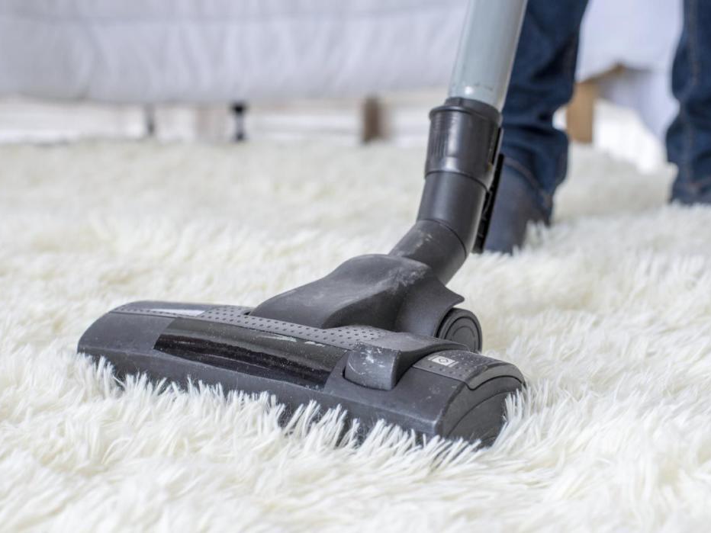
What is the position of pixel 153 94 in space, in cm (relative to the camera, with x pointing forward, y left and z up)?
(177, 41, 35)

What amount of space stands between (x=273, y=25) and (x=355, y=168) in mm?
502

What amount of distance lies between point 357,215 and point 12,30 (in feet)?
2.98

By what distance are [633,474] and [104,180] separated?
110cm

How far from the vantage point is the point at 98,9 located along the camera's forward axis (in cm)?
171

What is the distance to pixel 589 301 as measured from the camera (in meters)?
0.64

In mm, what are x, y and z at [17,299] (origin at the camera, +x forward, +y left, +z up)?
(599, 233, -23)

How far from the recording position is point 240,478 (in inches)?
13.0

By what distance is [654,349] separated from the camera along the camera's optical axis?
51 centimetres

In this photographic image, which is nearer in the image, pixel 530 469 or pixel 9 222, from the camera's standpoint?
pixel 530 469

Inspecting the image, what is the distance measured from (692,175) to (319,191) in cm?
50

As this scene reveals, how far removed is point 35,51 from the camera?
5.36ft

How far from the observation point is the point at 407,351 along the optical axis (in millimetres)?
363

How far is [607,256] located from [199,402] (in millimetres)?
458

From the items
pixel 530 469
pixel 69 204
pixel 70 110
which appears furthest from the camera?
pixel 70 110

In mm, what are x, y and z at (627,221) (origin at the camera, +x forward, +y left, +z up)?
(978, -312, 52)

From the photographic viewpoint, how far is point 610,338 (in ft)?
1.73

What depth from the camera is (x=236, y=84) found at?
1.79 meters

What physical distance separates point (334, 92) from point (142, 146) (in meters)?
0.43

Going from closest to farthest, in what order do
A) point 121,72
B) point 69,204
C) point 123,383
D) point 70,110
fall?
point 123,383
point 69,204
point 121,72
point 70,110

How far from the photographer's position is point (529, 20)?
926 millimetres
